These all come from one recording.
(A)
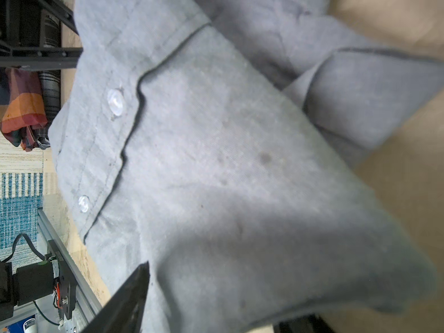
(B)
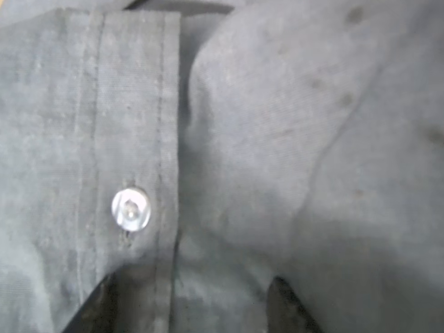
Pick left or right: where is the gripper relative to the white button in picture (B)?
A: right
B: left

A

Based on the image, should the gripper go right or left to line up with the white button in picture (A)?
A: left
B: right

A

